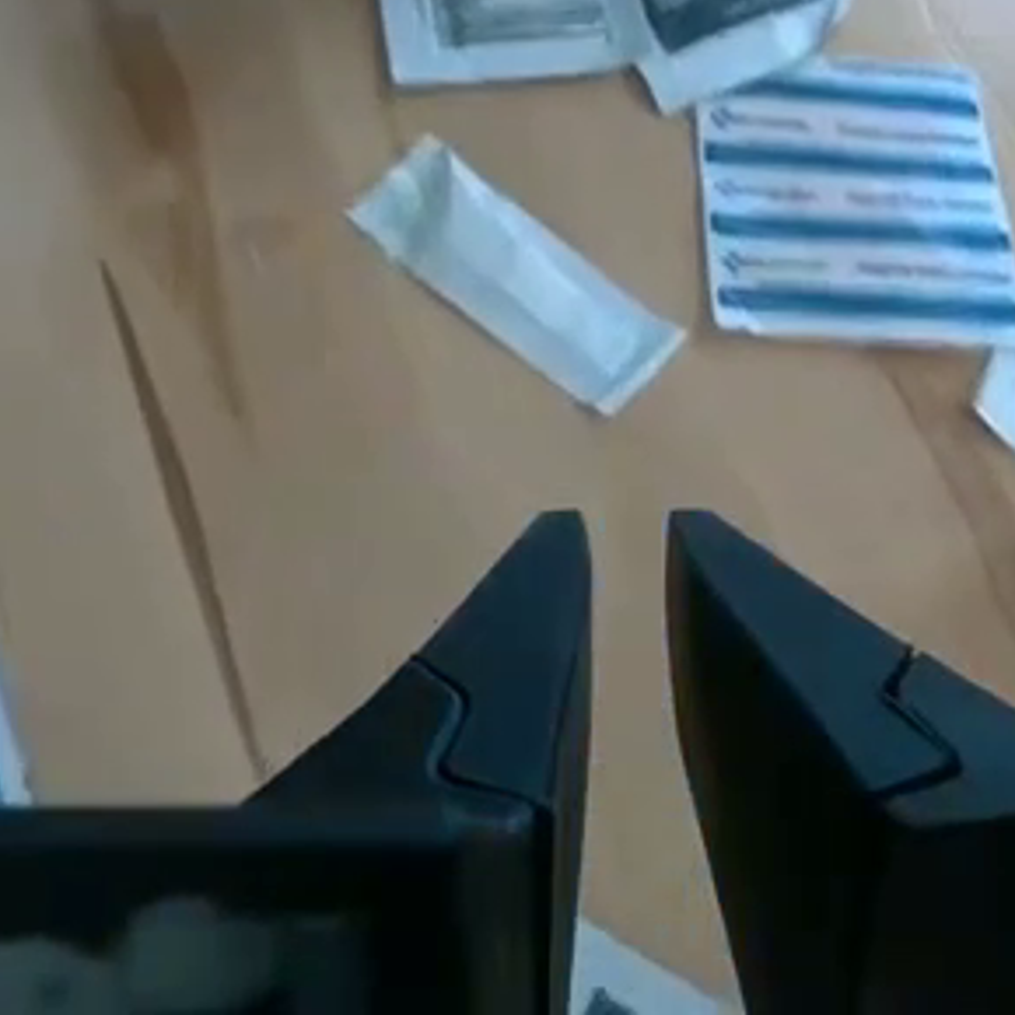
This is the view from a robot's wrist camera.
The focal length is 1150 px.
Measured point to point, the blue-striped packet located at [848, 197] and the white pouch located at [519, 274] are seven centimetres apart.
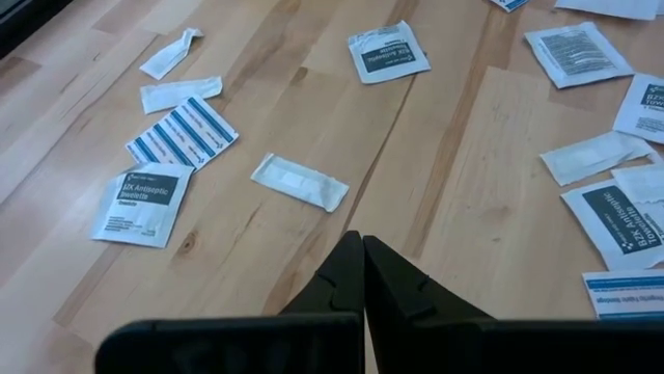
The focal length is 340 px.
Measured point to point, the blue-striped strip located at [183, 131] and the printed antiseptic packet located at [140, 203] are six centimetres apart.
